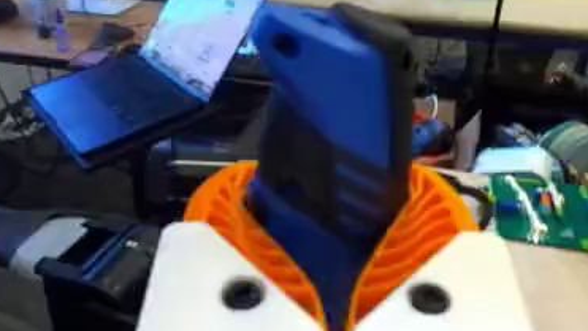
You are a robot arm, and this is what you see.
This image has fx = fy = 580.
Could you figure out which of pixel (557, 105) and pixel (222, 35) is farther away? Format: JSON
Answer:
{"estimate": "pixel (557, 105)"}
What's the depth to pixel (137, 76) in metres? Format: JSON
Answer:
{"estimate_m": 1.2}
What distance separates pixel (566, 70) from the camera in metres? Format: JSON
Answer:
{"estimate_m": 2.9}
